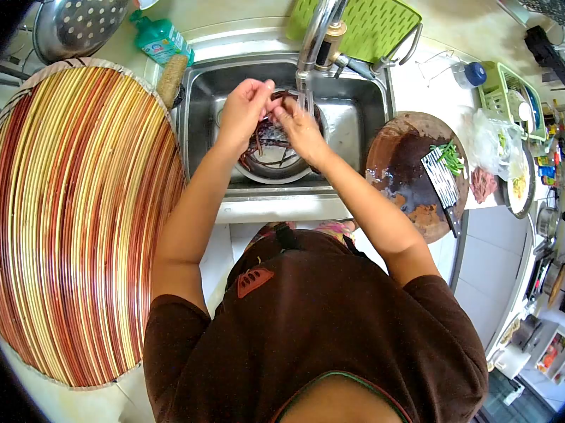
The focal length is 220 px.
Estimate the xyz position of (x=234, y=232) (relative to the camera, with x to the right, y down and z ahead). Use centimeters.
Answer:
(-33.7, 15.0, 150.5)

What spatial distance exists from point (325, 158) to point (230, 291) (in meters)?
0.264

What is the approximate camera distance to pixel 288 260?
35.1 centimetres

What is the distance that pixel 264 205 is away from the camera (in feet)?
1.863

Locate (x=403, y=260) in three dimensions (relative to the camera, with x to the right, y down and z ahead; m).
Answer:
(0.195, 0.083, 0.306)

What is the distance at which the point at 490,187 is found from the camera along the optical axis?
50.1cm

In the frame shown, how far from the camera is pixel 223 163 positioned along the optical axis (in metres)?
0.299

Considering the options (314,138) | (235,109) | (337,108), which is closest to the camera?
(235,109)

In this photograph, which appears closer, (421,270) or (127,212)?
(421,270)

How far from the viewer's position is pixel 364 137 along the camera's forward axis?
0.718m

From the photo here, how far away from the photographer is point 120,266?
1.044ft

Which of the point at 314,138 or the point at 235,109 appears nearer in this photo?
the point at 235,109

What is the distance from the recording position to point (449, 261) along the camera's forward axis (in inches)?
54.20

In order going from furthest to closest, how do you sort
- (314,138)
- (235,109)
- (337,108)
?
(337,108) → (314,138) → (235,109)

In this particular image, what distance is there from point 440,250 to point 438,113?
1.290 metres

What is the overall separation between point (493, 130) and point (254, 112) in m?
0.572

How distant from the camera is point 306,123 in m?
0.332

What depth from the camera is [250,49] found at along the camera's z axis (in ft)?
1.606

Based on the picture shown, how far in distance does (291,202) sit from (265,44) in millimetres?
466

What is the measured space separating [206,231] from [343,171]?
0.239m

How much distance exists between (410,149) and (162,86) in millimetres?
672

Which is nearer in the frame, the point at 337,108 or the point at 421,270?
the point at 421,270

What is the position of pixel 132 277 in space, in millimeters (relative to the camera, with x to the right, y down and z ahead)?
(-307, 137, 349)
